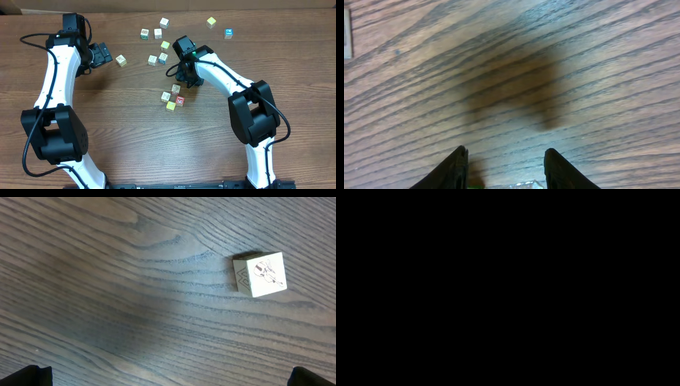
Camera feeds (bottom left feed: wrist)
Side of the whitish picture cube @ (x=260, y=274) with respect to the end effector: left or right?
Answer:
For the whitish picture cube @ (x=260, y=274), it's right.
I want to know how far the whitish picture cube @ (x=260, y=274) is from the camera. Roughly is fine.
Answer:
It's roughly 19 centimeters from the lens.
